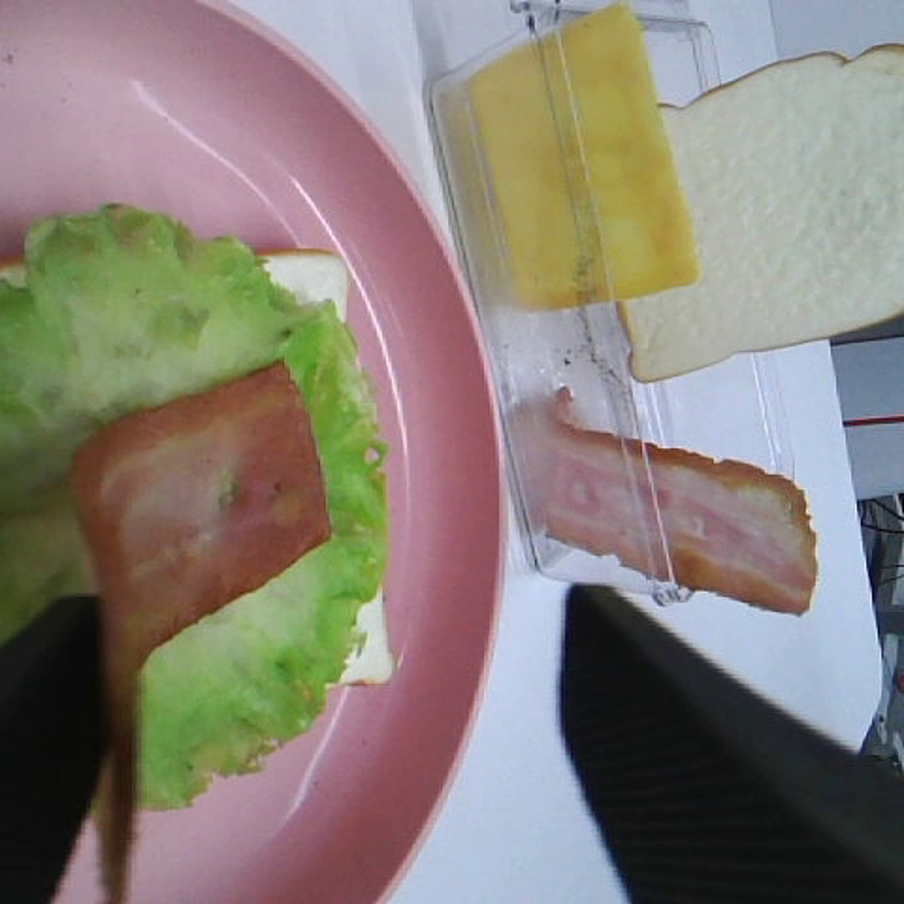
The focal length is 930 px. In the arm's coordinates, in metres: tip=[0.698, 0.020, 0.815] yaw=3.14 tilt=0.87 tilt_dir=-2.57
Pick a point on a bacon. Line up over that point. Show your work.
Bacon: pixel (211, 500)
Where the gripper would land: (65, 602)
Gap right in the picture ~ 0.025 m
Gap up in the picture ~ 0.018 m
Picture right, in the arm's axes = (cos(yaw), sin(yaw)) = (cos(3.14), sin(3.14)) = (-1.000, 0.002)
Picture up, in the arm's axes = (-sin(yaw), cos(yaw)) = (-0.002, -1.000)
Move = gap right * picture right + gap up * picture up = 0.025 * (-1.000, 0.002) + 0.018 * (-0.002, -1.000) = (-0.025, -0.018) m
Target = tip + move = (0.698, 0.020) + (-0.025, -0.018) = (0.673, 0.002) m
Distance to move = sqrt((-0.025)**2 + (-0.018)**2) = 0.031 m
Lined up to begin with (within 0.02 m)? 0.031 >= 0.02, so no
